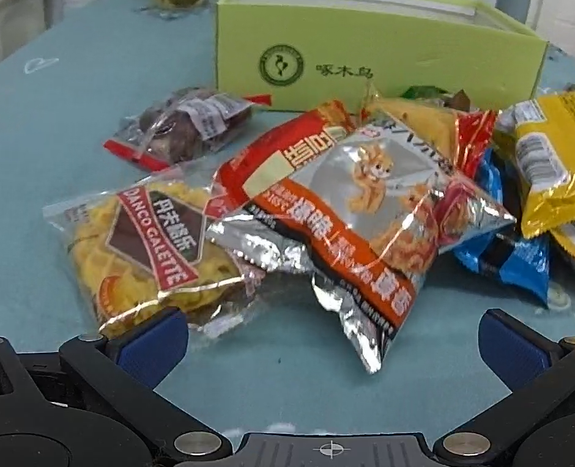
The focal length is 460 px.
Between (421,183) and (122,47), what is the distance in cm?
44.4

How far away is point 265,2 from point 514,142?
1.044ft

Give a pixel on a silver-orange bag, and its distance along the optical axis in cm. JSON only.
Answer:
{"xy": [359, 212], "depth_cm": 19.5}

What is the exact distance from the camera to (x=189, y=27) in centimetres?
56.2

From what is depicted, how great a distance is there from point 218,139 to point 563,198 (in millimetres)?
224

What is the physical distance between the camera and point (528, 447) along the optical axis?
0.056 metres

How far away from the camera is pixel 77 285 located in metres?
0.221

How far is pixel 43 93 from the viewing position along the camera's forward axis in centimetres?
39.0

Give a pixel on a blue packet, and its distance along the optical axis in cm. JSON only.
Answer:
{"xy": [504, 249], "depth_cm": 22.3}

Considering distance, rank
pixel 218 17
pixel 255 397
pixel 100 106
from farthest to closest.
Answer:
1. pixel 100 106
2. pixel 218 17
3. pixel 255 397

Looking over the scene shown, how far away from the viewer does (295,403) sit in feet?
0.595

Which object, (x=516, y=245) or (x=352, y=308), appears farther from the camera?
(x=516, y=245)

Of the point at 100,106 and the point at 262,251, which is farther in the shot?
the point at 100,106

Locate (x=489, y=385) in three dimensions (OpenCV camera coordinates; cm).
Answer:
(9.0, 7.1, 18.7)

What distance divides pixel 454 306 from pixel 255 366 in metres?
0.107

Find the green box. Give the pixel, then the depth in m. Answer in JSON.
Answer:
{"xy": [377, 65], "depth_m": 0.345}

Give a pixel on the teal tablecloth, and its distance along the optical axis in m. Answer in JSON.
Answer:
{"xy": [21, 285], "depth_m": 0.216}

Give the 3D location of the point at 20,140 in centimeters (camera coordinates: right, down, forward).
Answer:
(-22.0, -7.1, 32.3)

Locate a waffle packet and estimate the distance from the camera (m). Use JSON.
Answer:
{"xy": [150, 242], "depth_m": 0.212}

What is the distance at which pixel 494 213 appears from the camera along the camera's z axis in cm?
20.7

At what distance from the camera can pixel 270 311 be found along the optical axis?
218 mm

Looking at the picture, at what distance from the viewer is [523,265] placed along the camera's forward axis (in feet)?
0.735
